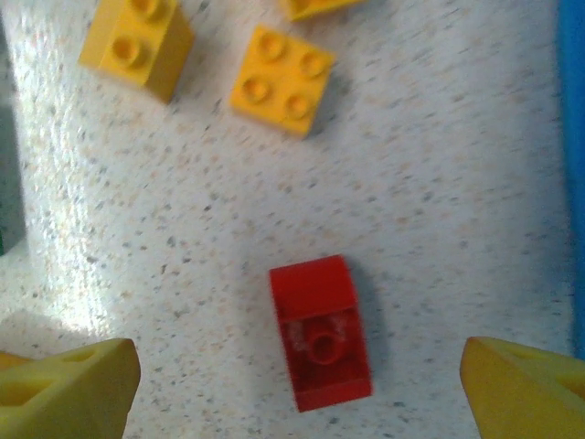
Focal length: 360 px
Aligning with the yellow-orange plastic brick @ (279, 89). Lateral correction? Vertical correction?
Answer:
The sideways and vertical offset from the gripper's axis to the yellow-orange plastic brick @ (279, 89) is 0.7 centimetres left and 5.8 centimetres up.
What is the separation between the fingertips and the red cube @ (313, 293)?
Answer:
The red cube @ (313, 293) is located 4.7 centimetres from the end effector's fingertips.
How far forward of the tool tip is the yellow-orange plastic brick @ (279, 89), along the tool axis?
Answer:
The along-axis distance from the fingertips to the yellow-orange plastic brick @ (279, 89) works out to 7.1 centimetres.
